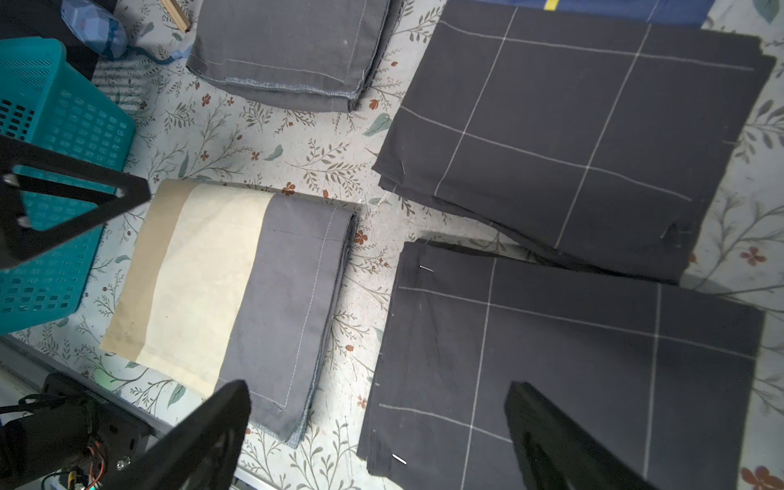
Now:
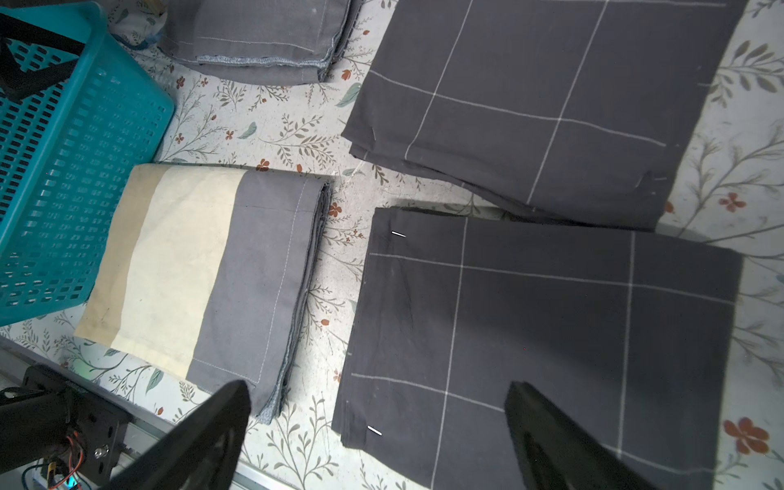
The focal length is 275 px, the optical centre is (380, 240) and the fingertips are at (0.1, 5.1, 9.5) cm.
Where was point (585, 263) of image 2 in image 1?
[612, 311]
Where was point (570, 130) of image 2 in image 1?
[598, 179]
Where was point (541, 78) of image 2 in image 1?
[570, 125]
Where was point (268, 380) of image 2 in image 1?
[296, 405]
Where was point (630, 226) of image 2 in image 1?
[655, 277]
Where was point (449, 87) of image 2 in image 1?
[478, 127]
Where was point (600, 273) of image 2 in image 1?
[626, 322]
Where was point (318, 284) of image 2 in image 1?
[343, 310]
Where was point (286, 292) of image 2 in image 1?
[313, 318]
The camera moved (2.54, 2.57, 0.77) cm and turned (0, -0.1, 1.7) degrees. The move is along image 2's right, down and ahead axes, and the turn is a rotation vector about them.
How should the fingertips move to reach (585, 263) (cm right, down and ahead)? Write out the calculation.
Same point in image 1: (612, 311)
Lens distortion: small, but non-square pixels can throw off triangulation
Depth by eye ~ 17.5 cm
Right of the camera = (x - centre x) * depth / focal length = (585 - 380) * 17.5 / 275 = 13.0 cm
Down from the camera = (y - centre y) * depth / focal length = (263 - 240) * 17.5 / 275 = 1.5 cm
Offset = (right, down, depth) - fingertips = (13.0, 1.5, 17.5) - (0.1, 5.1, 9.5) = (12.9, -3.6, 8.0) cm
Would the fingertips close on that exact spot? no
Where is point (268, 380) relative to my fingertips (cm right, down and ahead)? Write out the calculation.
Same point in image 1: (296, 405)
Lens distortion: small
Without the rotation = (296, 405) rotated by (0, 0.1, -1.7) degrees = (301, 407)
Disparity in x = 301 - 268 = 33 px
Pixels from centre = 301 - 380 = -79 px
Depth = (focal length * move right - pixels from centre * move ahead) / disparity = (275 * 2.54 - (-79) * 0.77) / 33 = (698.5 - (-60.83)) / 33 = 759.33 / 33 = 23.0 cm
Right of the camera ~ -9.3 cm
Down from the camera ~ 10.9 cm
Offset = (right, down, depth) - fingertips = (-9.3, 10.9, 23.0) - (0.1, 5.1, 9.5) = (-9.4, 5.8, 13.5) cm
Would the fingertips close on that exact spot? no
